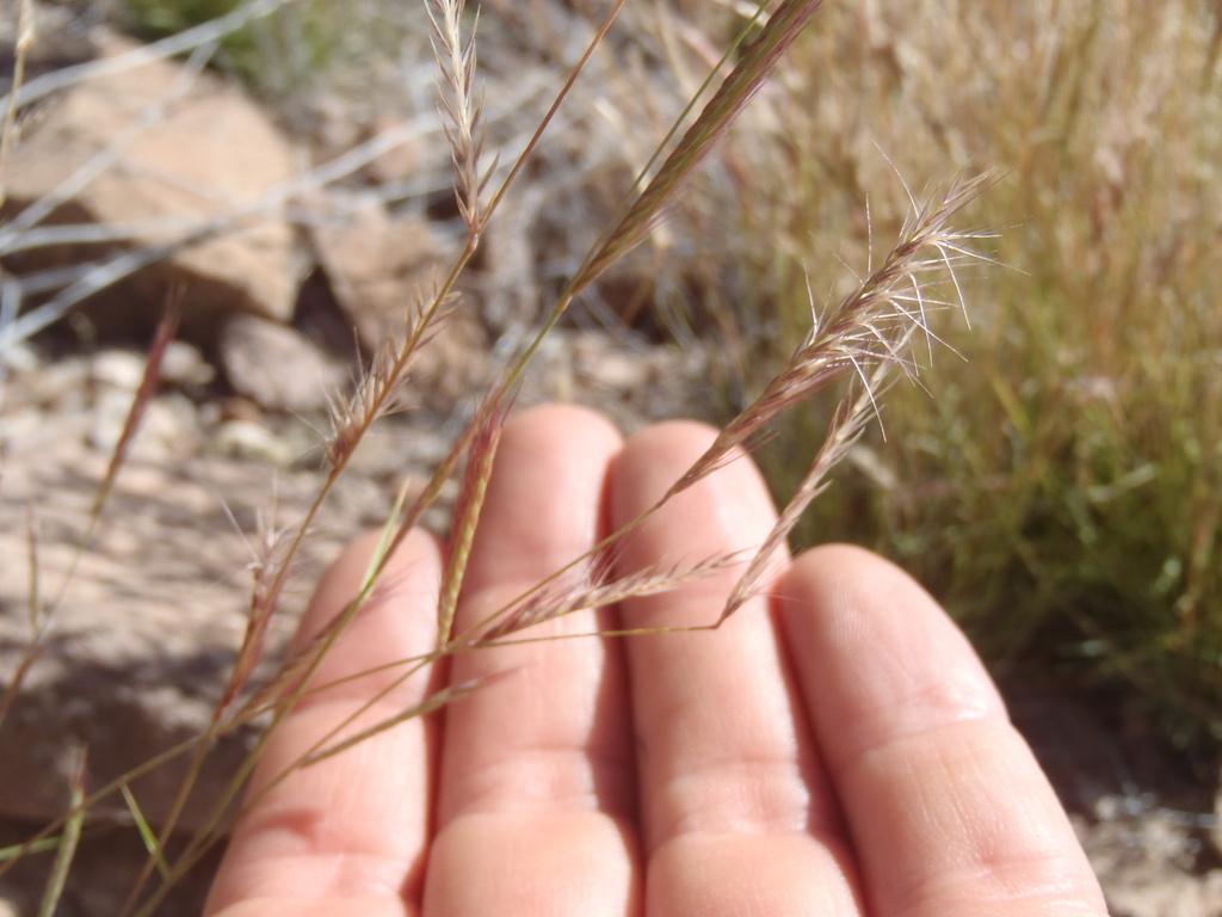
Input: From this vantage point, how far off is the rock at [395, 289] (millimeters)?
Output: 540
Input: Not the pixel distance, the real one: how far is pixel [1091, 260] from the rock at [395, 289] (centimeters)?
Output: 25.5
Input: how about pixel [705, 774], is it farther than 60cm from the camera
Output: Nope.
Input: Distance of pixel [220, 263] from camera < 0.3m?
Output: Nope.
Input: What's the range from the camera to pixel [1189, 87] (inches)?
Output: 14.4
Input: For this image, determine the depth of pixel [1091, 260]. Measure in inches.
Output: 14.3
